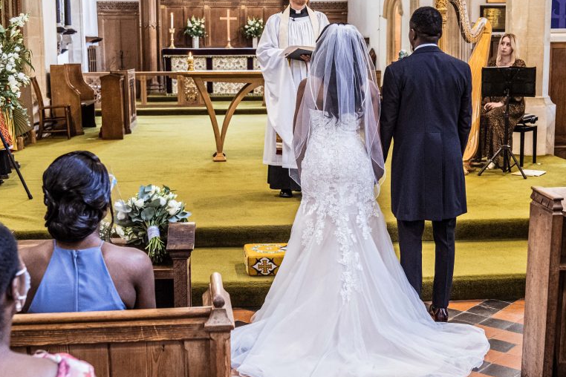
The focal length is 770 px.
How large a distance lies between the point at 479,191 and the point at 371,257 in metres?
3.04

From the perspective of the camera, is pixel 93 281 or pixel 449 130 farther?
pixel 449 130

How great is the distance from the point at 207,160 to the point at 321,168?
15.3ft

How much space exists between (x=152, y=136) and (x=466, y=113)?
7.10 metres

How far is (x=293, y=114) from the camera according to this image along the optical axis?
246 inches

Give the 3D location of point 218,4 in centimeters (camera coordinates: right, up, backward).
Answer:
(-149, 425, -1783)

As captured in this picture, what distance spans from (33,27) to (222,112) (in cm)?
364

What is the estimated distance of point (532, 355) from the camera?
11.2ft

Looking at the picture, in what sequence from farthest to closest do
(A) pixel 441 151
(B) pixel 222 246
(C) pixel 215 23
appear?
(C) pixel 215 23 > (B) pixel 222 246 > (A) pixel 441 151

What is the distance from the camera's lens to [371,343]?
378 centimetres

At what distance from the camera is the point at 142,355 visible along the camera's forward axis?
2.01 metres

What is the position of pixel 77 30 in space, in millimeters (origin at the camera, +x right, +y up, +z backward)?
(-4032, 3114, -15169)

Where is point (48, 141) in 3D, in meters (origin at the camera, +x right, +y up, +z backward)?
(-3.10, 0.62, -10.26)

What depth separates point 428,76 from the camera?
153 inches

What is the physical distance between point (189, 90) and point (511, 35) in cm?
752

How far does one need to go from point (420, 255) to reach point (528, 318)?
0.78 meters

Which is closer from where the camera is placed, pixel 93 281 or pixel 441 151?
pixel 93 281

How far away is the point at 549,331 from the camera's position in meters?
3.32

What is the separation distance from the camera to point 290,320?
12.6ft

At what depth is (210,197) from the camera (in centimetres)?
640

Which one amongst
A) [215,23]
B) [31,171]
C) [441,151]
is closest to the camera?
[441,151]

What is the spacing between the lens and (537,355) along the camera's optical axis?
3.38 meters

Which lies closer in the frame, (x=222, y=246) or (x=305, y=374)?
(x=305, y=374)
